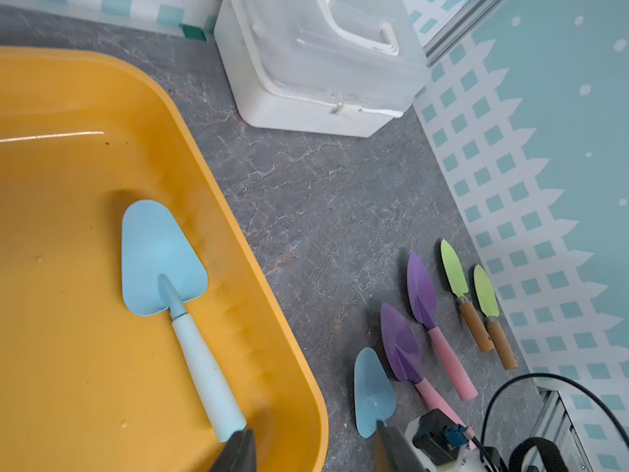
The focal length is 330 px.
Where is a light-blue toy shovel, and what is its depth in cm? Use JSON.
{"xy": [165, 278], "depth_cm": 29.1}
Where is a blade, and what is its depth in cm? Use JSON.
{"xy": [482, 282], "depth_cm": 62.9}
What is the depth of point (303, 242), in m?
0.408
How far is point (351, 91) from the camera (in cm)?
40.6
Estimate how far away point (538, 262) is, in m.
0.666
